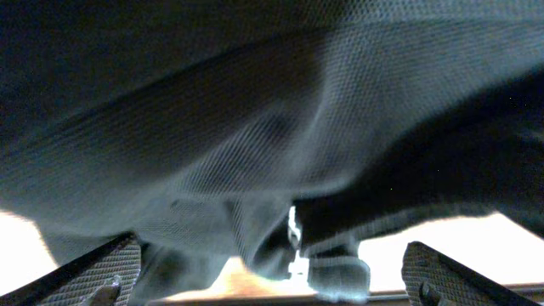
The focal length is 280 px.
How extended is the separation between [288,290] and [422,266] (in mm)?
242

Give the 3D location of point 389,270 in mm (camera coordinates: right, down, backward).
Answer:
(105, 105, -246)

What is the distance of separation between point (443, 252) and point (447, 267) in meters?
0.17

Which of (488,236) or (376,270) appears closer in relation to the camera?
(488,236)

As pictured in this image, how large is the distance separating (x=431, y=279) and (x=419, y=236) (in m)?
0.13

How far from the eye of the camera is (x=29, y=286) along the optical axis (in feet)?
0.20

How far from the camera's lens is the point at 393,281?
0.892 feet

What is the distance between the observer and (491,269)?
24.7cm

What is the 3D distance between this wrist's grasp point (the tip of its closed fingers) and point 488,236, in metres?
0.18

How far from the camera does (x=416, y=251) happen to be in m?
0.09

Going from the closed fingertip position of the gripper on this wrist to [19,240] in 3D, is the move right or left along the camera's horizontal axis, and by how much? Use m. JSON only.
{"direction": "left", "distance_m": 0.172}

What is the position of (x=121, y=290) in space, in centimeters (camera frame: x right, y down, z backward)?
(-4.7, 4.2, -8.5)

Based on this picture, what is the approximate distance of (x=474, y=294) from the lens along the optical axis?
0.06 meters

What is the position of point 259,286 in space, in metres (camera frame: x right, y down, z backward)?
(-0.014, 0.136, -0.283)

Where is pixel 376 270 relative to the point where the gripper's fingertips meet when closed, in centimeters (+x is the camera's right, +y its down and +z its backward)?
(9.4, 7.1, -15.1)

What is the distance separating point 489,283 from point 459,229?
14.3 centimetres

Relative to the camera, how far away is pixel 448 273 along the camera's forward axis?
7.2 cm

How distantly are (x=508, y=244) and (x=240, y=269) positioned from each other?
210 mm

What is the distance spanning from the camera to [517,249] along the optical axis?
0.690 feet

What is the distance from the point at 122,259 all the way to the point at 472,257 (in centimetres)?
25.6

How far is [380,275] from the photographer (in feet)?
0.85

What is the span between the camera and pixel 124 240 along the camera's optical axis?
87 mm
